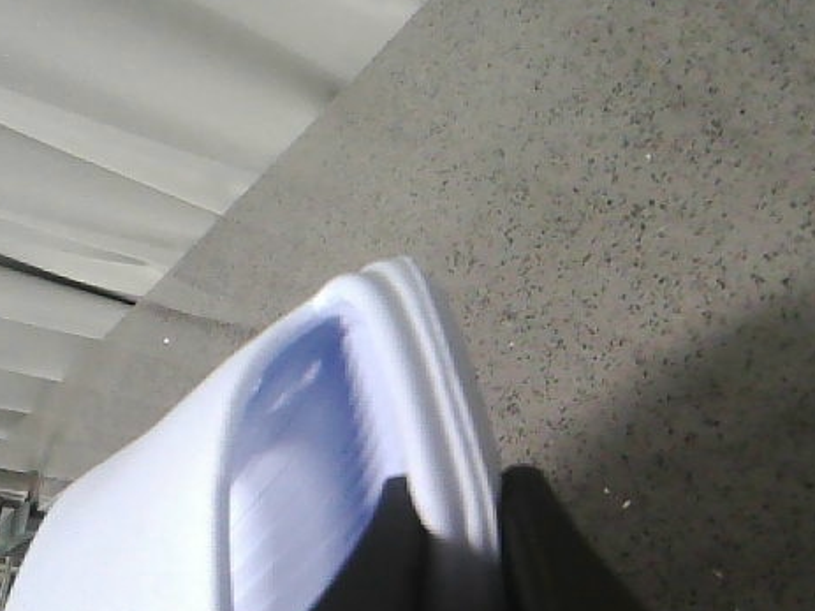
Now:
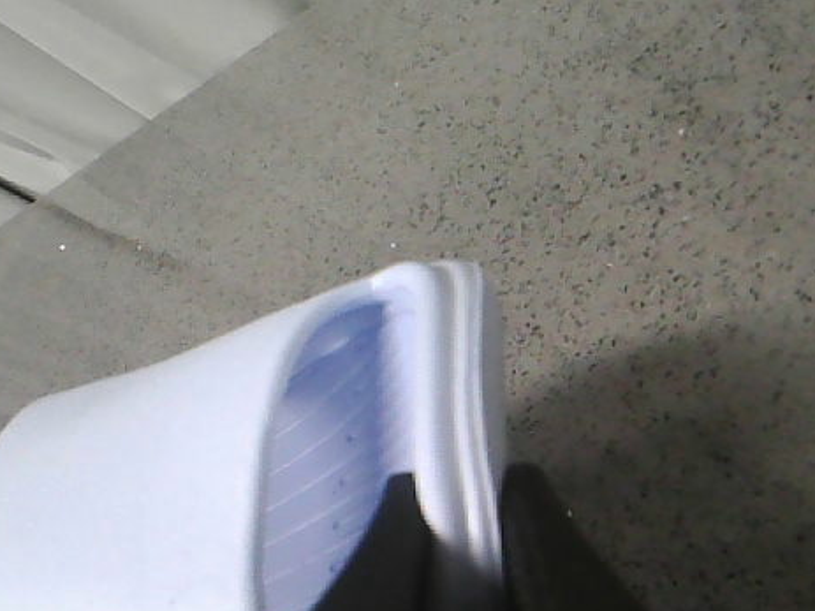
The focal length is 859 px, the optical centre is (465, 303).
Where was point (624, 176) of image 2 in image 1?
[610, 202]
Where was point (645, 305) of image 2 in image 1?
[640, 307]
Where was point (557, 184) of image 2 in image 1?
[558, 216]
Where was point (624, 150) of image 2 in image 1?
[607, 179]
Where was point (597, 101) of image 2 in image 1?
[581, 140]
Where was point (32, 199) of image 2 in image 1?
[134, 303]
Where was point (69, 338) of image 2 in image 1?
hidden
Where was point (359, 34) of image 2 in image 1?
[383, 111]
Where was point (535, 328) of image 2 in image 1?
[559, 342]
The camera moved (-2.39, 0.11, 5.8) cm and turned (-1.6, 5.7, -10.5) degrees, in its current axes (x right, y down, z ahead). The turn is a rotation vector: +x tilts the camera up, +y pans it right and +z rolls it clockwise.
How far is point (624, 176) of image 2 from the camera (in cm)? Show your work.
Match in image 1: (610, 202)
Lens distortion: small
With the camera's turn undone = (610, 202) rotated by (1.6, -5.7, 10.5) degrees = (542, 199)
Shift in x = 542 - 624 = -82 px
Pixels from centre = 542 - 465 = 77 px
Depth = (focal length * move right - pixels from centre * move ahead) / shift = (859 * (-2.39) - 77 * 5.8) / (-82) = (-2053.01 - 446.6) / (-82) = -2499.61 / (-82) = 30.5 cm
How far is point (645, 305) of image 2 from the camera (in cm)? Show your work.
Match in image 1: (640, 307)
Lens distortion: small
With the camera's turn undone = (640, 307) rotated by (1.6, -5.7, 10.5) degrees = (552, 307)
Shift in x = 552 - 645 = -93 px
Pixels from centre = 552 - 465 = 87 px
Depth = (focal length * move right - pixels from centre * move ahead) / shift = (859 * (-2.39) - 87 * 5.8) / (-93) = (-2053.01 - 504.6) / (-93) = -2557.61 / (-93) = 27.5 cm
